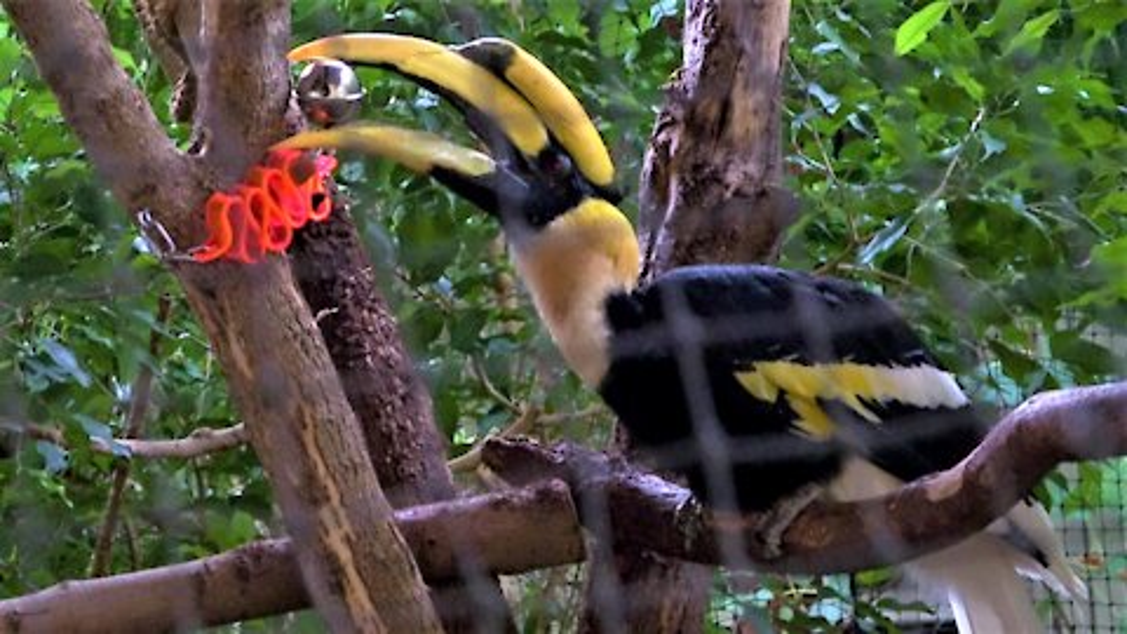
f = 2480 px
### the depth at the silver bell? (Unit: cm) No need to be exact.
230 cm

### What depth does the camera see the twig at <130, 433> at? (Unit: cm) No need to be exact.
269 cm

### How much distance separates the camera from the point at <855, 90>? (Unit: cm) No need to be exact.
255 cm

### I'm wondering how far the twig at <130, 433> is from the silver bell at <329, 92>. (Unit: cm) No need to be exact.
58 cm

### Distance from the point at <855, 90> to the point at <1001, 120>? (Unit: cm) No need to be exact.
22 cm

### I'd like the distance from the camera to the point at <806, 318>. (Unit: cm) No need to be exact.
236 cm

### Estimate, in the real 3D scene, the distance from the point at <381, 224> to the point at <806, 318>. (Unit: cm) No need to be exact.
54 cm

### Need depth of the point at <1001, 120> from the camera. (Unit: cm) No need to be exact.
236 cm

